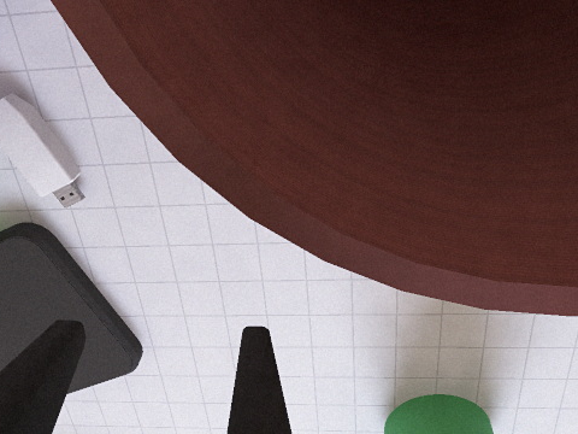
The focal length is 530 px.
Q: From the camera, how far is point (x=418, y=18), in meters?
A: 0.101
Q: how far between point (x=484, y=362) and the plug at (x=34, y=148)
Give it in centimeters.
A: 16.7
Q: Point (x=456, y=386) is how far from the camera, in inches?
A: 7.9
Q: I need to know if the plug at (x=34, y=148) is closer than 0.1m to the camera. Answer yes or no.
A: No.
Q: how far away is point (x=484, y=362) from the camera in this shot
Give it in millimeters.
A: 194
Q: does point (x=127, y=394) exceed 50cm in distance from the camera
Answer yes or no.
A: No.
